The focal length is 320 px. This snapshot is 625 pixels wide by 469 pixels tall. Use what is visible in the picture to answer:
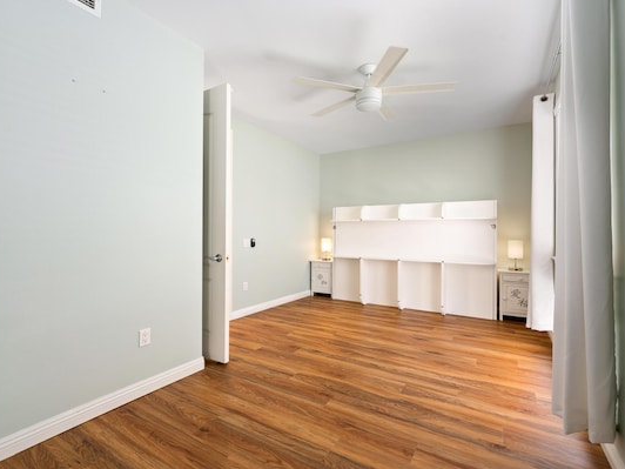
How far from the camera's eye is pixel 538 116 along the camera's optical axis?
11.1 ft

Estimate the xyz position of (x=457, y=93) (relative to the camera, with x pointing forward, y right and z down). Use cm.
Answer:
(350, 154, -151)

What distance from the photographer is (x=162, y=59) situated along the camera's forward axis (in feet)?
7.61

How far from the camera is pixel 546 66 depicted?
2.94 meters

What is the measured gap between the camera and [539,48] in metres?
2.66

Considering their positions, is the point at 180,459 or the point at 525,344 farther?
the point at 525,344

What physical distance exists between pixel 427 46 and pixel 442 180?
8.97 feet

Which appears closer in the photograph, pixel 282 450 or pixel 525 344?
pixel 282 450

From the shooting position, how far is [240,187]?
4349mm

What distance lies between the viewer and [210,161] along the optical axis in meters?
2.76

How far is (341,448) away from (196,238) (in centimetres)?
175

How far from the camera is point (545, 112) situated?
11.0 ft

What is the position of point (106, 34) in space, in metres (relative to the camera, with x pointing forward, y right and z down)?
(1.98, -1.29, -1.25)

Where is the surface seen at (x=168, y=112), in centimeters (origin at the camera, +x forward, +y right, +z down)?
(235, -106, -90)

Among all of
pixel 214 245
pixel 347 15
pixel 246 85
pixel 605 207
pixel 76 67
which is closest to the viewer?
pixel 605 207

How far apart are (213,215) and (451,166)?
12.5 ft

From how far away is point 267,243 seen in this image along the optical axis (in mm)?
4820

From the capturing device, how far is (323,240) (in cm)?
586

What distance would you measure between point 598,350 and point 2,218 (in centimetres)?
280

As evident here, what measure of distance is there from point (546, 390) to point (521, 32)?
8.47 feet

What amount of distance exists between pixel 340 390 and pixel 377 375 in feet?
1.31

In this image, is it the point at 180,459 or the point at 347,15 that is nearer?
the point at 180,459

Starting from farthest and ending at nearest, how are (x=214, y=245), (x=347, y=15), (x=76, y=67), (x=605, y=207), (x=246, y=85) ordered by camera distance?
(x=246, y=85)
(x=214, y=245)
(x=347, y=15)
(x=76, y=67)
(x=605, y=207)
